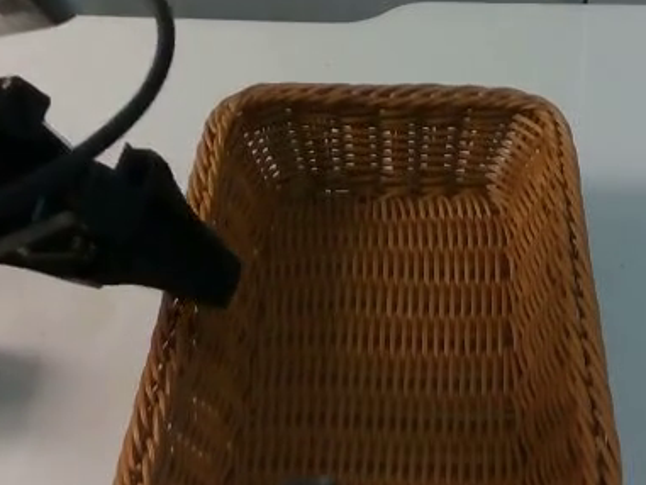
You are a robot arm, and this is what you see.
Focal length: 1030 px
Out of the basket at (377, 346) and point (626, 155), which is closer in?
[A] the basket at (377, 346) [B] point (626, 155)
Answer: A
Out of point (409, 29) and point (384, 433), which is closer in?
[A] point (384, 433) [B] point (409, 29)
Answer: A
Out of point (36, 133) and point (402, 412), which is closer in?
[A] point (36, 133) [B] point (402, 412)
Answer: A
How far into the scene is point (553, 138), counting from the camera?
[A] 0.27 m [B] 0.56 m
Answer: B
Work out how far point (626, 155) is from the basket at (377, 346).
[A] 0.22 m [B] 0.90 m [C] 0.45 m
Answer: A
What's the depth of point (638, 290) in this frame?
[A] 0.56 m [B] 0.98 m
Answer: A
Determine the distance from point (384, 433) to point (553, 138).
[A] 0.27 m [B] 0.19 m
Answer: B
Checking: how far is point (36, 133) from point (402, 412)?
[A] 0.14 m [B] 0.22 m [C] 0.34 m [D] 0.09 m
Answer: B
